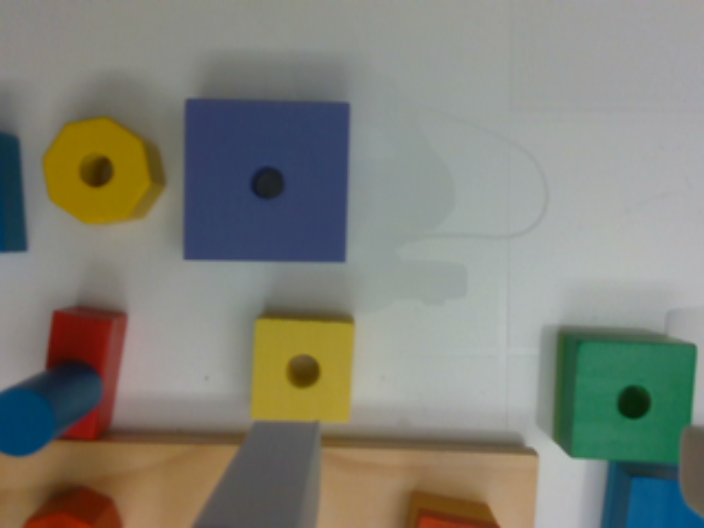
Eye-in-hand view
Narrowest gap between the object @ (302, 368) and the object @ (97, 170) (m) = 0.078 m
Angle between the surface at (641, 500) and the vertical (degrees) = 87 degrees
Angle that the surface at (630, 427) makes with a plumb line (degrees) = 89 degrees
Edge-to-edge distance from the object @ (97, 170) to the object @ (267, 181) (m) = 0.016 m
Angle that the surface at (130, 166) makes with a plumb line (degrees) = 88 degrees
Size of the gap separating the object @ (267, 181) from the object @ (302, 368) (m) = 0.028 m
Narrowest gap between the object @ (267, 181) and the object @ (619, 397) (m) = 0.120 m
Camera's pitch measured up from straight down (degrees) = 3 degrees
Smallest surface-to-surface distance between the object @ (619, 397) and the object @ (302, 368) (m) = 0.109 m
